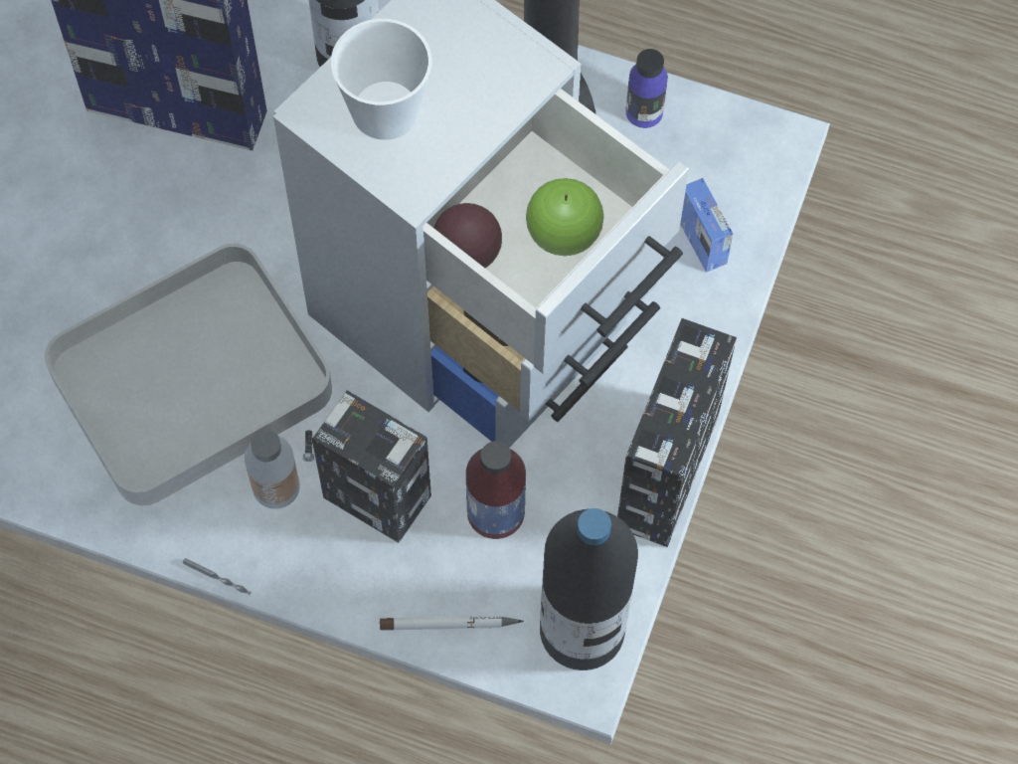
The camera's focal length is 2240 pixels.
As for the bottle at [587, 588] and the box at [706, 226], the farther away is the box.
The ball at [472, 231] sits 2.09 m from the camera.
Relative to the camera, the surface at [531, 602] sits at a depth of 2.31 m.
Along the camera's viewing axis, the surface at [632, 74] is 2.47 m out.
